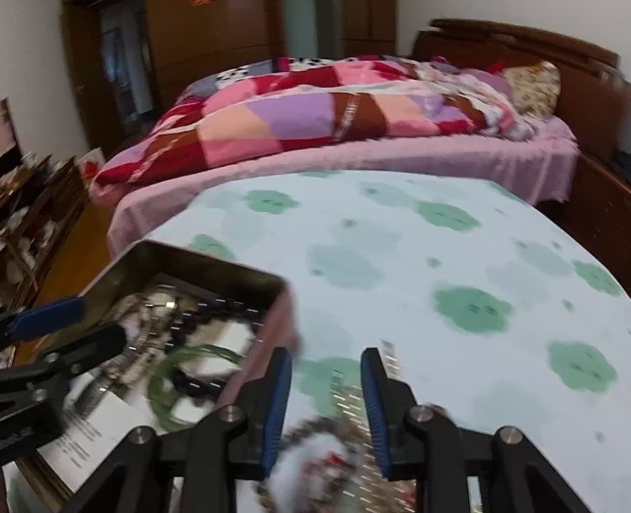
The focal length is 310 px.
[request] Could you estimate how far the bed at x=381, y=161 is from the camera?
[reply] 85.3 centimeters
[request] For this image, determine the depth of the tin at x=213, y=264.
[reply] 20.9 centimeters
[request] Compute the depth of the spot at pixel x=416, y=340 in camera coordinates.
[reply] 19.5 centimeters
